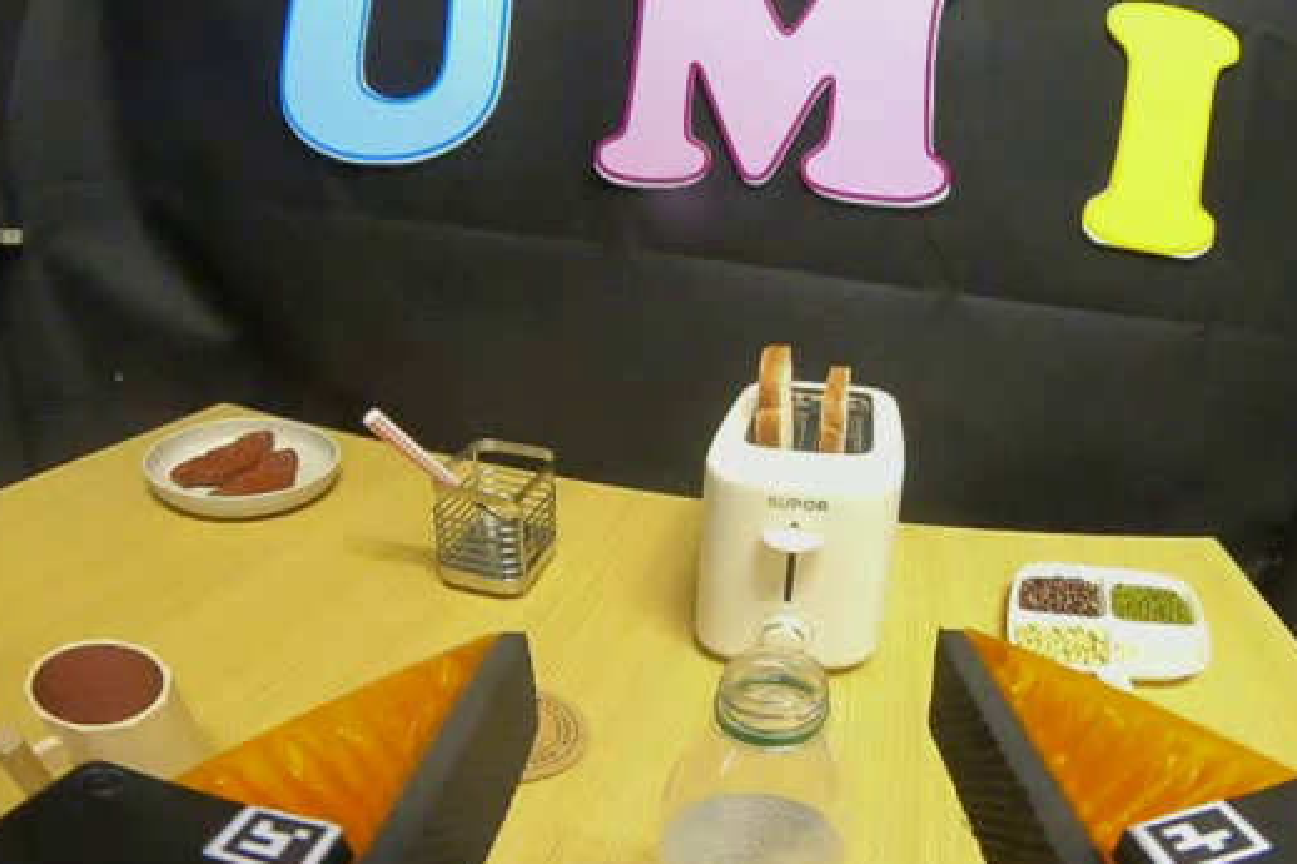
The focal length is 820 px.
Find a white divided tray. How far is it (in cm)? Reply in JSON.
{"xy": [1163, 652], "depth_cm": 47.2}
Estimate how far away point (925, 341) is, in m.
0.802
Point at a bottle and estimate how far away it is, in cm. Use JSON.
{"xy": [752, 840], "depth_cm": 18.9}
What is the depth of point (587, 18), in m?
0.776
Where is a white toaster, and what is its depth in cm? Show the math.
Position in the image: (794, 502)
Edge pixels: (701, 518), (894, 531)
Size in the image = √((894 − 701)² + (531 − 518)²) = 193 px
Physical size ≈ 11.9 cm
Depth = focal length × physical size ÷ size in the image = 820 × 11.9 ÷ 193 = 50.6 cm
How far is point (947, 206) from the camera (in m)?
0.780
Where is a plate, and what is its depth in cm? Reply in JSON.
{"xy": [206, 434], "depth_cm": 72.0}
